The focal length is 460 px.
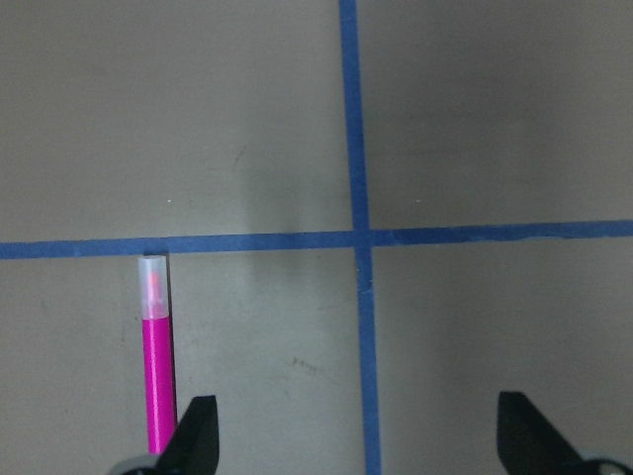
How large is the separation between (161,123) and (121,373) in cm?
15.3

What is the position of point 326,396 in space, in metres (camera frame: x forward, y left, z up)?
(0.281, -0.004, -0.098)

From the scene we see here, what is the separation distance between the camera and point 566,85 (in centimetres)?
26.7

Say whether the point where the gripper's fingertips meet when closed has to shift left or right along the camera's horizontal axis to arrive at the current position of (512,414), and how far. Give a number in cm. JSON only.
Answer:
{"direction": "right", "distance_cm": 4.4}

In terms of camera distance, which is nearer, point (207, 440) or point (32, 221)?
point (207, 440)

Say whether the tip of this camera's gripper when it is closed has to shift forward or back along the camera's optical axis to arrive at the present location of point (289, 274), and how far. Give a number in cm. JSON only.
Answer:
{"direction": "forward", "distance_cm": 11.4}

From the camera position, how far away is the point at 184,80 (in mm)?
264

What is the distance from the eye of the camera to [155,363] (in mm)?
272

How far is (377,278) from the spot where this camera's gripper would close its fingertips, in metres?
0.122

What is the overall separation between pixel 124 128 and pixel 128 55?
41 mm

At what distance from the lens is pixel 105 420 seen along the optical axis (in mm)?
281

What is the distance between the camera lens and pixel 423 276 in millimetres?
276

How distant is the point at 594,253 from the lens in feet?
0.907

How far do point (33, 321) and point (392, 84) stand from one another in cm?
25.6

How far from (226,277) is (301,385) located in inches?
3.16

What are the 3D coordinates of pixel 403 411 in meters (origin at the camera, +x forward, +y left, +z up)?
(0.283, -0.051, -0.108)

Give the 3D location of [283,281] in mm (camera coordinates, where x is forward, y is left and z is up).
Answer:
(275, 23, -27)

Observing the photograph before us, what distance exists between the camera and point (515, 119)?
26.9cm

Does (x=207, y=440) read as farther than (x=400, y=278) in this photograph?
No

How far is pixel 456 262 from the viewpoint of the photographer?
0.275 m

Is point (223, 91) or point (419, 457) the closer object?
point (223, 91)

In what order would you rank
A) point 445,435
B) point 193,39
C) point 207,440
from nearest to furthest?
point 207,440 → point 193,39 → point 445,435

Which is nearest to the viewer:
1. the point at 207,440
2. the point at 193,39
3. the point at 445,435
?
the point at 207,440

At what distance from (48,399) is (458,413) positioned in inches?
9.93

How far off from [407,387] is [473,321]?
5.7 centimetres

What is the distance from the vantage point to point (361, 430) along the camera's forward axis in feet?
0.930

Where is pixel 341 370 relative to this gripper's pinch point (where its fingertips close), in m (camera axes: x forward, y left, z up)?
(0.120, -0.001, -0.023)
